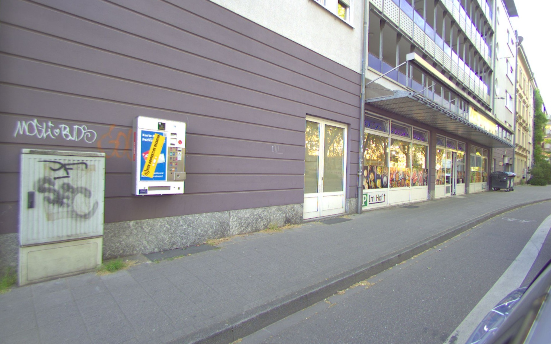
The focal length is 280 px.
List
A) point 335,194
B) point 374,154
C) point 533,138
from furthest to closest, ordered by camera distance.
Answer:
point 533,138 → point 374,154 → point 335,194

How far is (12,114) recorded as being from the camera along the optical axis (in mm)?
3118

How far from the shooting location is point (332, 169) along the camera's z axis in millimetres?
7568

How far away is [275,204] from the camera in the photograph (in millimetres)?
5943

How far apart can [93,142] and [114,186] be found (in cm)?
61

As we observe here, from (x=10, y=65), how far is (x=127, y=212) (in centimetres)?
204

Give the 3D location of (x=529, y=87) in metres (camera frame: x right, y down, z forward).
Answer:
(33.46, -10.10, 37.00)

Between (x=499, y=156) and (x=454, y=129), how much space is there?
1332 cm

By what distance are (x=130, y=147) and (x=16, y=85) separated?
132cm

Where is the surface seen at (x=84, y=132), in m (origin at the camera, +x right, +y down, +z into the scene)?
(-2.33, -0.44, 3.54)

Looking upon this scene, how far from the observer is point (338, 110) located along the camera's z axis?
743 cm

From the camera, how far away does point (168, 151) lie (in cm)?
404

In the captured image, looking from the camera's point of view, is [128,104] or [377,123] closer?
[128,104]

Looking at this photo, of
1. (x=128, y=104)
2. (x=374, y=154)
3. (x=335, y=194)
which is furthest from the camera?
(x=374, y=154)

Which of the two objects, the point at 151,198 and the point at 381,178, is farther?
the point at 381,178

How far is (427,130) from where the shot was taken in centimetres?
1267

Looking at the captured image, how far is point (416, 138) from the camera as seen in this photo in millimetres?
13808

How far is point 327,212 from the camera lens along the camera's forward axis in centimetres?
740

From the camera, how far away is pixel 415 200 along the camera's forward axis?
1122 cm

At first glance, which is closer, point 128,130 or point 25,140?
point 25,140

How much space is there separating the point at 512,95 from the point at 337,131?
29.6 metres

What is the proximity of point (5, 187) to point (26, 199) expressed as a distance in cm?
38

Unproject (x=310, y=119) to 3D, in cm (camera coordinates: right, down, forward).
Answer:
(94, -114, 683)
